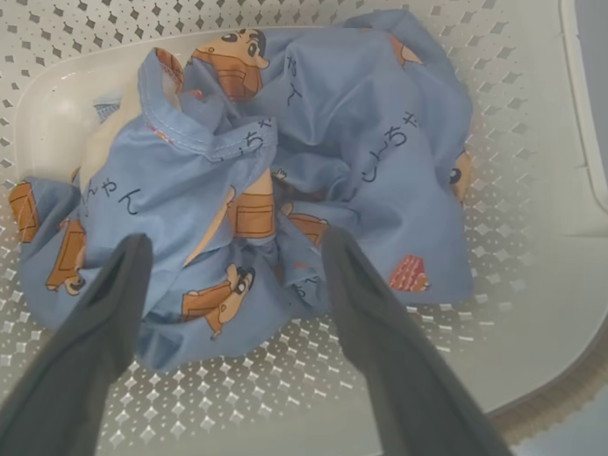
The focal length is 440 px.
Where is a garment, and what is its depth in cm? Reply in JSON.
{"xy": [270, 143], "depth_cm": 19.9}
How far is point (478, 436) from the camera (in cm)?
5.6
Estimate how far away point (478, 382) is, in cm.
16.3
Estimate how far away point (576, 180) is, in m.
0.17
